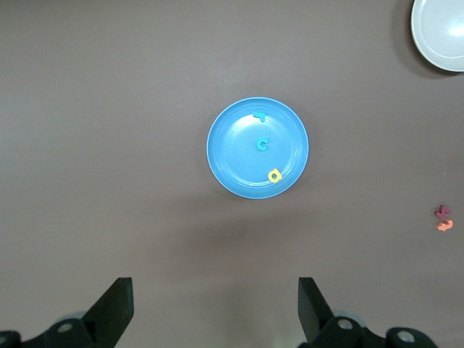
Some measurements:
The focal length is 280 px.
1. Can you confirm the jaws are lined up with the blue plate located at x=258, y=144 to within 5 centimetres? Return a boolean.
false
